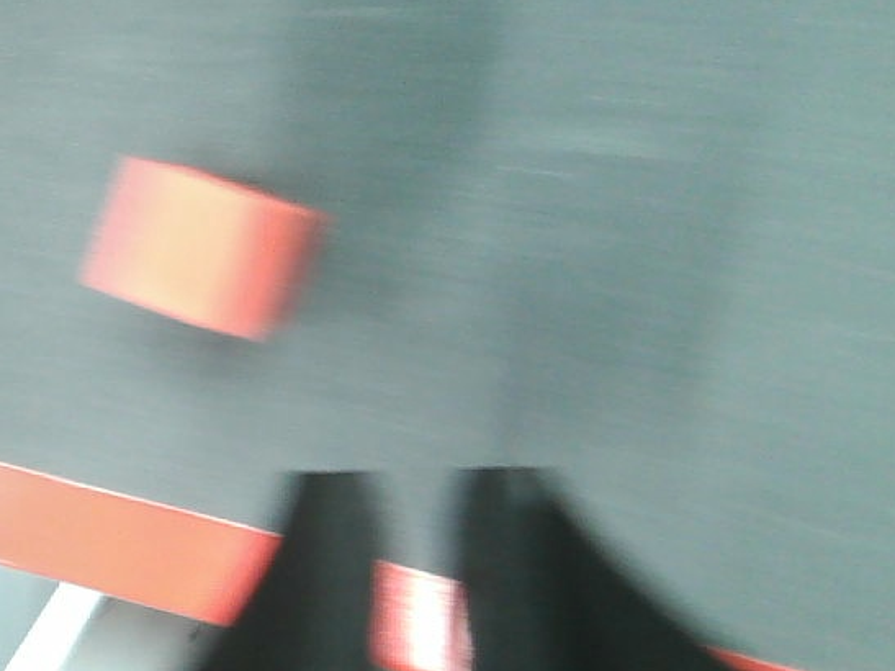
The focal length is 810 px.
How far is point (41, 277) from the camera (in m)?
0.24
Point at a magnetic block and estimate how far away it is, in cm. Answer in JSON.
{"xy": [211, 252], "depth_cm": 19.4}
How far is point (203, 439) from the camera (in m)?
0.23
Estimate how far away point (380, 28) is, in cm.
22.3
